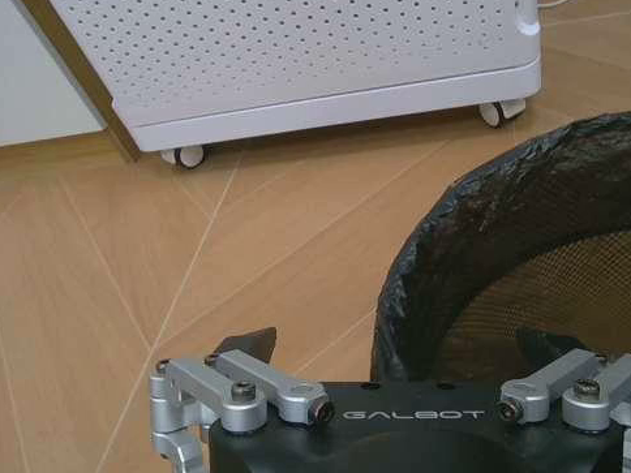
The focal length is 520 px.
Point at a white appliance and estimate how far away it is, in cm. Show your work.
Location: (245, 17)
Endpoints: (68, 25), (539, 25)
Apparent span = 539 - 68 = 471 px
Real span ≈ 57.0 cm
Distance = focal length * real span / apparent span = 520 * 57.0 / 471 = 62.9 cm
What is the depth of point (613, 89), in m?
0.685
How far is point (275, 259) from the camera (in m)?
0.606
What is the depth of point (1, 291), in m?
0.682
